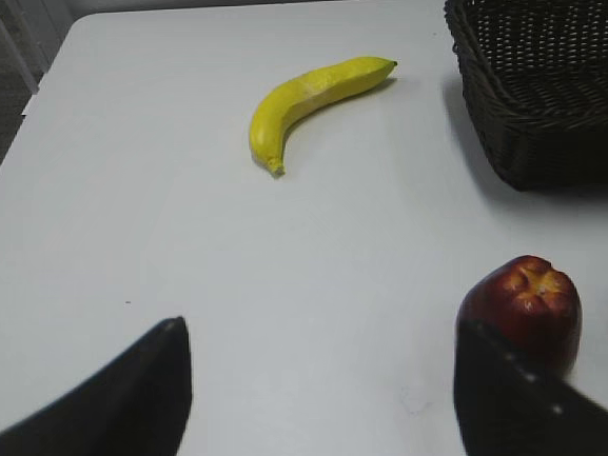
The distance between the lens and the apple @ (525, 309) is 0.297 meters.
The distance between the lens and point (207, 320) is 0.381 meters.
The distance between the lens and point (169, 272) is 0.408 meters.
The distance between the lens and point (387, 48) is 0.579 meters.
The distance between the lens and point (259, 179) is 0.464 meters.
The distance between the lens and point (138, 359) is 0.096 meters.
